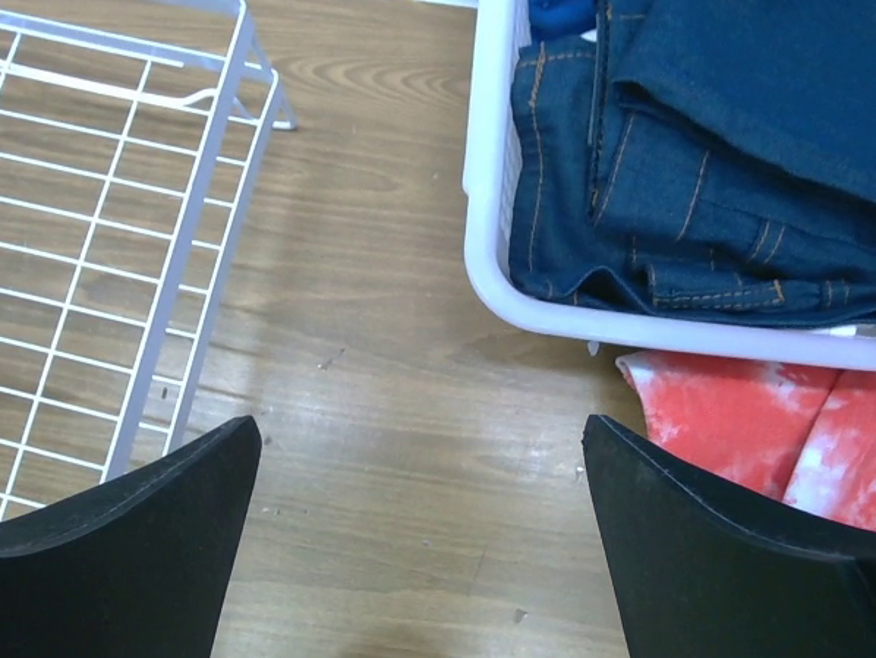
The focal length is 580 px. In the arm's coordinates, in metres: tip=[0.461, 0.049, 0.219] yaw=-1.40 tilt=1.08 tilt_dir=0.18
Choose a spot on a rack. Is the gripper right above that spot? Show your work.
Rack: pixel (117, 145)
Going straight down, the gripper lands at: (441, 457)
Offset right in the image ≈ -0.213 m
Offset up in the image ≈ 0.206 m
Image right, in the arm's axes = (cos(yaw), sin(yaw)) = (cos(-1.40), sin(-1.40)) = (0.170, -0.985)
Image up, in the arm's axes = (-sin(yaw), cos(yaw)) = (0.985, 0.170)
Move = offset right × image right + offset up × image up = -0.213 × (0.170, -0.985) + 0.206 × (0.985, 0.170) = (0.167, 0.245) m
Target = tip + move = (0.461, 0.049) + (0.167, 0.245) = (0.628, 0.294) m
Distance to move = √(0.167² + 0.245²) = 0.297 m
Lined up (within 0.02 m)? 0.297 ≥ 0.02, so no
